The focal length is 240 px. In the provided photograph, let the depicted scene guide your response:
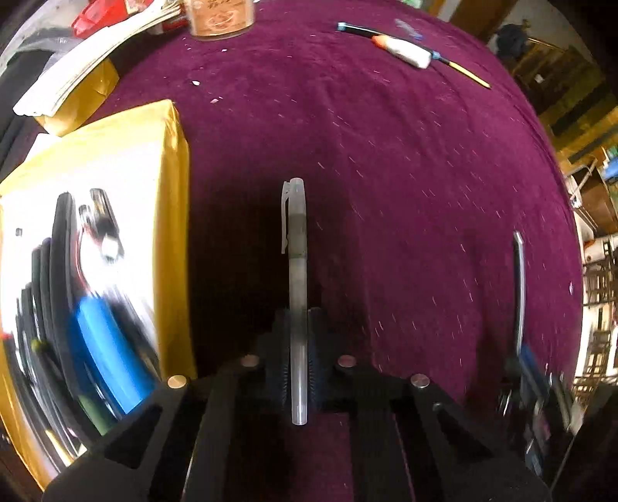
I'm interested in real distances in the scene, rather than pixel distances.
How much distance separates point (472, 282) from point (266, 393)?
0.16 m

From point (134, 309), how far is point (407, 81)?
304 mm

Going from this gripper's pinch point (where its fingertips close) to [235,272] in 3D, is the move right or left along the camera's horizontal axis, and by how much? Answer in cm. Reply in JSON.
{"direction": "left", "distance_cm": 3.3}

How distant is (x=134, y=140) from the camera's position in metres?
0.12

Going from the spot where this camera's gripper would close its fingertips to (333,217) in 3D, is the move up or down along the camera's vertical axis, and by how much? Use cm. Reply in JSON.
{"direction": "up", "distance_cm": 5.6}

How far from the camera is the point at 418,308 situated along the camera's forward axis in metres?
0.13

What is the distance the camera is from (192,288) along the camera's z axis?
11.9 centimetres

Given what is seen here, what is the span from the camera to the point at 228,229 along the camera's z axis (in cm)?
12.9

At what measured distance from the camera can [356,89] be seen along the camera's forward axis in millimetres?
166

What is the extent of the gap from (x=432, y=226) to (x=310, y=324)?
4.30 inches

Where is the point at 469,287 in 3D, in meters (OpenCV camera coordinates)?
(0.124, 0.024, 0.138)

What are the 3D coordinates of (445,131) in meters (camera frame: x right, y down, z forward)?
(0.138, -0.115, 0.170)

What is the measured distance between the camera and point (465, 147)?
169 millimetres

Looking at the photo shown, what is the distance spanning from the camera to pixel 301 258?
0.368ft

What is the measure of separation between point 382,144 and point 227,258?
0.439 feet

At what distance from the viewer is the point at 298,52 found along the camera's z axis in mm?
173

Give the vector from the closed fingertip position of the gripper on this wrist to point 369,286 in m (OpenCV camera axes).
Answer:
(0.041, -0.016, 0.001)

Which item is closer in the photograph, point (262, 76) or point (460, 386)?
point (460, 386)

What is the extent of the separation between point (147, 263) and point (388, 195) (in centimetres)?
15.3

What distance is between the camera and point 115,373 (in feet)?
0.26

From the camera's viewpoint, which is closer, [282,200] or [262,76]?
[282,200]

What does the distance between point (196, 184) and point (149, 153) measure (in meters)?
0.04

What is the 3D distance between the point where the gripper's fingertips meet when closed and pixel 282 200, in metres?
0.07

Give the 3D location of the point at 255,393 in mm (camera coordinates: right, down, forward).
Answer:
(-14, 47, 70)

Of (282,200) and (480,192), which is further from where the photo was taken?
(480,192)
